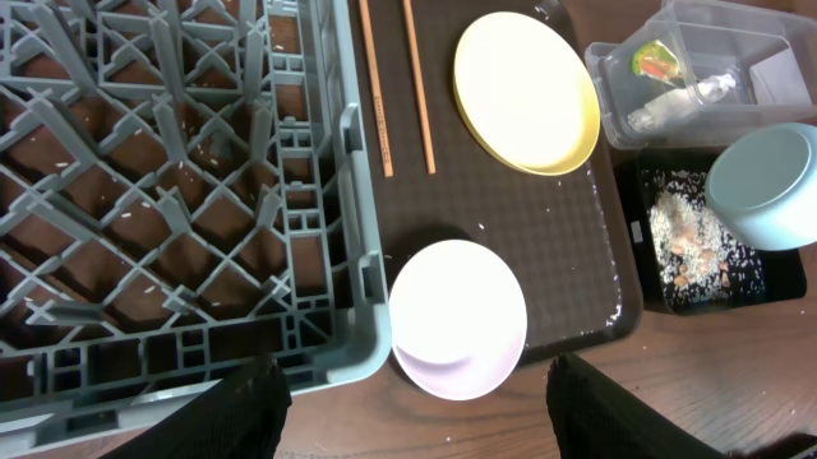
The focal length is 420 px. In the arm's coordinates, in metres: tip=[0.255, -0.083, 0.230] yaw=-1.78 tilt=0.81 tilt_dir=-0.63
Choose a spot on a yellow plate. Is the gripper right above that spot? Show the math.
Yellow plate: at (526, 97)
Going straight down, the gripper lands at: (283, 350)
Offset right in the picture ≈ 0.226 m
Offset up in the picture ≈ 0.262 m
Picture right, in the arm's axes = (cos(yaw), sin(yaw)) = (cos(-1.78), sin(-1.78)) = (-0.208, -0.978)
Picture up, in the arm's axes = (-sin(yaw), cos(yaw)) = (0.978, -0.208)
Move = offset right × picture right + offset up × picture up = 0.226 × (-0.208, -0.978) + 0.262 × (0.978, -0.208) = (0.209, -0.276) m
New position = tip + move = (0.255, -0.083) + (0.209, -0.276) = (0.464, -0.359) m
Distance to move = √(0.209² + (-0.276)²) = 0.346 m
Lined up (within 0.02 m)? 0.346 ≥ 0.02, so no
